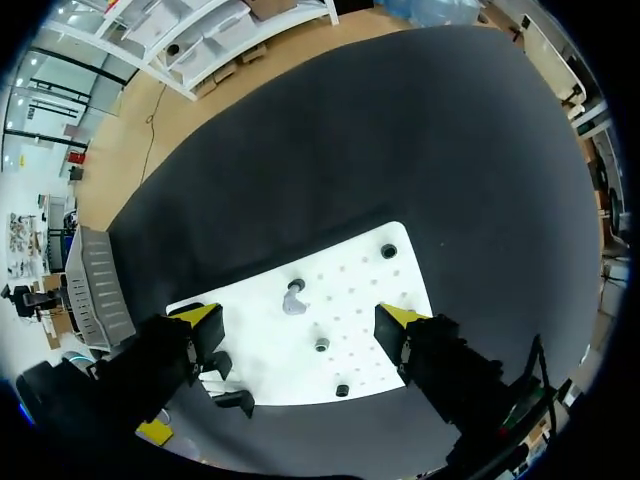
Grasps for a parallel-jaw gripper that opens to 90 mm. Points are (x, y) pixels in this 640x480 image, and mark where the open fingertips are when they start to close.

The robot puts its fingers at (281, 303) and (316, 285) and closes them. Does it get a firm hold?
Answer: Yes

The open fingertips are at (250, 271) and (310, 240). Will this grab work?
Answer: No

